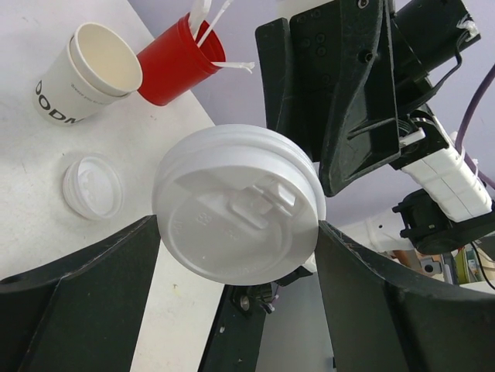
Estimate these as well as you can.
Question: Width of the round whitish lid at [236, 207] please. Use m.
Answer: 0.075

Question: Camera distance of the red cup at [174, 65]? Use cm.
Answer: 52.9

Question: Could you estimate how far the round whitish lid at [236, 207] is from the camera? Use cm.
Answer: 13.5

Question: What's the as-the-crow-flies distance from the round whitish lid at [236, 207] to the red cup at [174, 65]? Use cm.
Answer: 46.9

